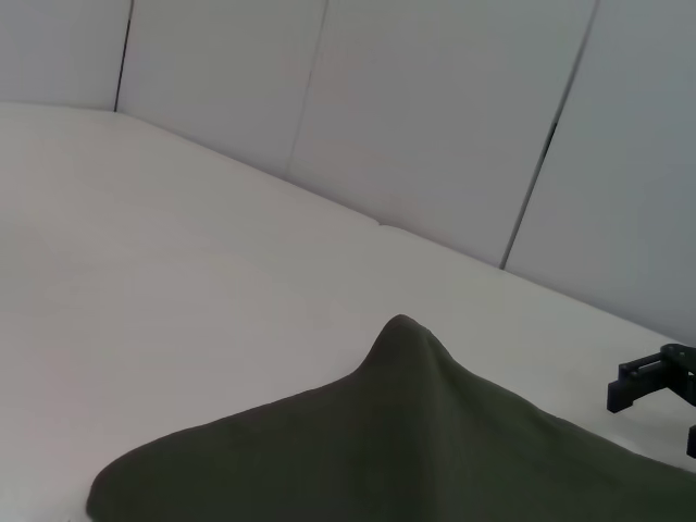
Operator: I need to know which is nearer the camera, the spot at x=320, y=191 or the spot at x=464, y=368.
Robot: the spot at x=464, y=368
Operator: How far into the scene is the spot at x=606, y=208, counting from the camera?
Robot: 80.9 centimeters
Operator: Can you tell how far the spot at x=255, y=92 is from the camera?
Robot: 103.3 centimeters
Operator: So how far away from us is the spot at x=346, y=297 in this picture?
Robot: 62.0 centimeters
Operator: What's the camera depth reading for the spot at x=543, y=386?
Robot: 54.6 centimeters
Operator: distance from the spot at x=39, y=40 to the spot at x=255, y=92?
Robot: 32.9 centimeters
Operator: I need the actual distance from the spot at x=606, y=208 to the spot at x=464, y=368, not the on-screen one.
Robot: 38.1 centimeters
